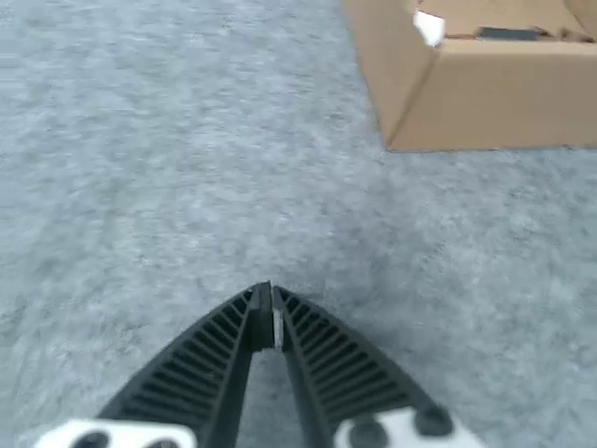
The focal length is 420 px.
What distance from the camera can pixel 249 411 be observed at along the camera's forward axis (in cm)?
14.4

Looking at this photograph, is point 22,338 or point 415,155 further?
point 415,155

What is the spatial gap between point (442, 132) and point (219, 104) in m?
0.104

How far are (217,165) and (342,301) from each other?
78 millimetres

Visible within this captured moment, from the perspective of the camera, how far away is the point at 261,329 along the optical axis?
0.392 ft

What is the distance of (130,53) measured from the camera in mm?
204

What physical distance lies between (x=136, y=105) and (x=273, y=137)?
0.063m

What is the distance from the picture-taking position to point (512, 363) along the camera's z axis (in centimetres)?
15.9

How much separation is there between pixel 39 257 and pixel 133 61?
102mm

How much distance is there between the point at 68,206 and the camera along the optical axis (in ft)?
0.542

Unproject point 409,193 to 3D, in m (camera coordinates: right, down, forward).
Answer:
(0.054, -0.012, 0.191)

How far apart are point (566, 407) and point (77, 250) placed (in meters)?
0.190

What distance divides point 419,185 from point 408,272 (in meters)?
0.044

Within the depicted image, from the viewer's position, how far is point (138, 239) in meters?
0.164

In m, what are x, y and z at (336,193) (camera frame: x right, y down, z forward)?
(0.020, -0.011, 0.186)

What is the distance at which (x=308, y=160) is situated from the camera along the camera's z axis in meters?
0.192

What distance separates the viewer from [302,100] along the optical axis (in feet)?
0.681

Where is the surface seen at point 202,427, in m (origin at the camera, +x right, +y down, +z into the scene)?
(-0.015, 0.037, 0.075)

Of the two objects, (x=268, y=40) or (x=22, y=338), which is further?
(x=268, y=40)

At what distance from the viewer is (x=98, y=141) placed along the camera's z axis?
18.0cm
